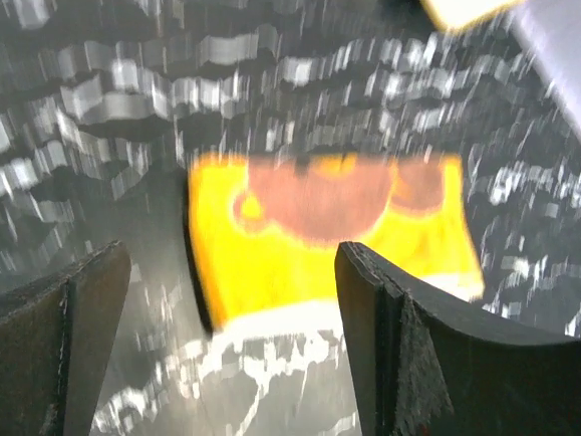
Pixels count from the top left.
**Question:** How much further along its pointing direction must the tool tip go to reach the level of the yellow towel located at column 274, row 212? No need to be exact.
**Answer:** 13 cm.

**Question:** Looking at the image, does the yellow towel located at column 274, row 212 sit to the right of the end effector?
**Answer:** Yes.

